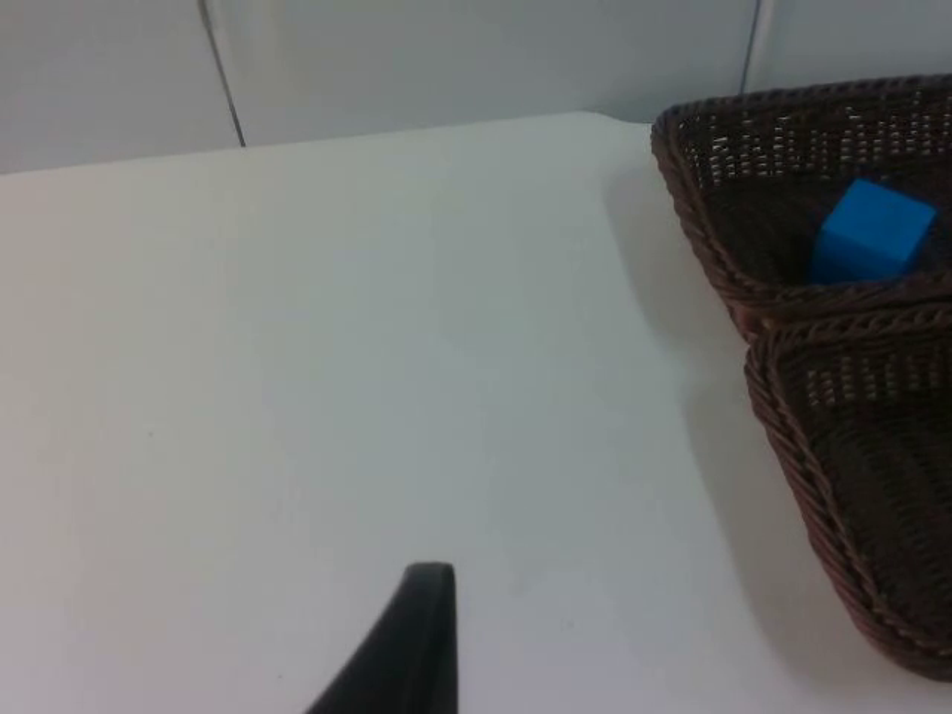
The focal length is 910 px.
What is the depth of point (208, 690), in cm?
42.5
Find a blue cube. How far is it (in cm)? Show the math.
Position in the image: (873, 229)
Edge pixels: (822, 224), (914, 261)
Size in pixels = sqrt((914 - 822)^2 + (261 - 224)^2) = 99 px
True size ≈ 5.3 cm
Distance = focal length * true size / size in pixels = 910 * 5.3 / 99 = 48.7 cm
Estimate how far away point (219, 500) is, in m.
0.49
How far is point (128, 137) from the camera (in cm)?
68.6
